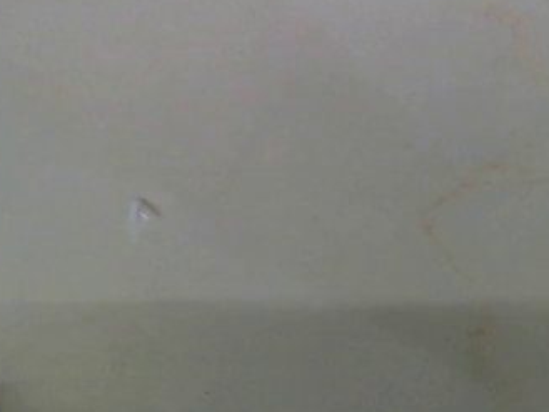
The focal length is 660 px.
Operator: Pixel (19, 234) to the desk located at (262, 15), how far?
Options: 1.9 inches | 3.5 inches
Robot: 1.9 inches
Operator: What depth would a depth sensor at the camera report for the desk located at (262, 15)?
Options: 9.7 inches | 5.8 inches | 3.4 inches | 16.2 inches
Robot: 3.4 inches
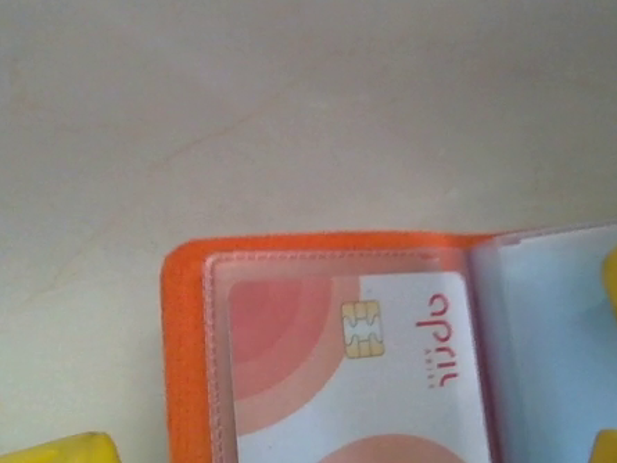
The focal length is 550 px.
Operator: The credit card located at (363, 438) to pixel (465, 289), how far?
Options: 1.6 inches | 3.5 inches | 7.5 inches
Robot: 1.6 inches
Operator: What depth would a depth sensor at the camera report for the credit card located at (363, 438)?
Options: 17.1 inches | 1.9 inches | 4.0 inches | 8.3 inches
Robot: 4.0 inches
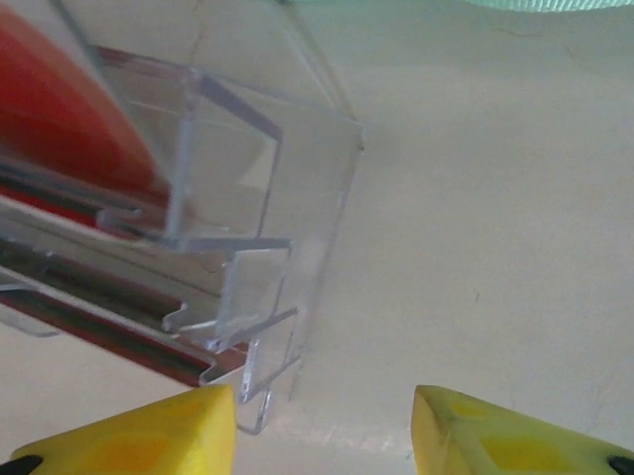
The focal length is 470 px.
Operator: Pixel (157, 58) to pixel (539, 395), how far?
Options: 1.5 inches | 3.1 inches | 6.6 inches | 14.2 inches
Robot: 6.6 inches
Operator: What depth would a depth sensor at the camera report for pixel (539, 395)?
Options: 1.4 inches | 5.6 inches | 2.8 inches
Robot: 5.6 inches
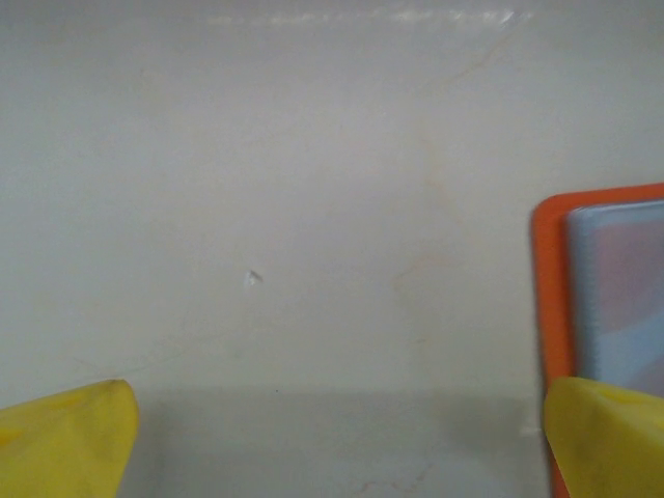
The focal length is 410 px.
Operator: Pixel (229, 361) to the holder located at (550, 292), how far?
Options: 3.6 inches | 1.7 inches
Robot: 3.6 inches
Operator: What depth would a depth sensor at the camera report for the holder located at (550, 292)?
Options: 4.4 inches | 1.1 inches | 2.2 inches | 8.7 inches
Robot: 4.4 inches
